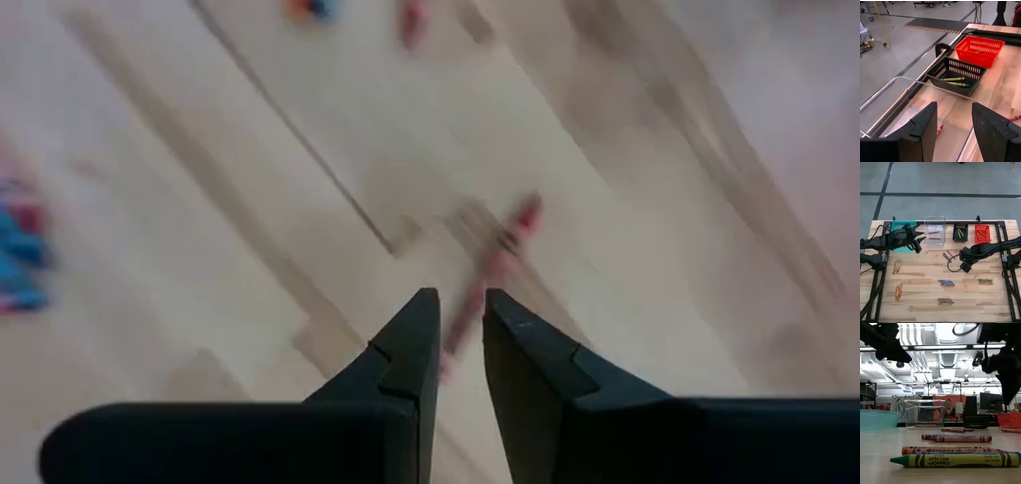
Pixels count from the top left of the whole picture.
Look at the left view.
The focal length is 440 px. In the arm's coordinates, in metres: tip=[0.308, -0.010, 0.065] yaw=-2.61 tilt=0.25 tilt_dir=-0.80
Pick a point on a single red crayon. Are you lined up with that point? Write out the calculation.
Single red crayon: at (491, 264)
Going straight down, the gripper lands at: (462, 263)
Offset right in the picture ≈ 0.013 m
Offset up in the picture ≈ 0.000 m
Picture right, in the arm's axes = (cos(yaw), sin(yaw)) = (cos(-2.61), sin(-2.61)) = (-0.862, -0.507)
Picture up, in the arm's axes = (-sin(yaw), cos(yaw)) = (0.507, -0.862)
Move = offset right · picture right + offset up · picture up = 0.013 · (-0.862, -0.507) + 0.000 · (0.507, -0.862) = (-0.011, -0.007) m
Target = tip + move = (0.308, -0.010) + (-0.011, -0.007) = (0.297, -0.017) m
Distance to move = √((-0.011)² + (-0.007)²) = 0.013 m
Lined up (within 0.02 m)? 0.013 < 0.02, so yes
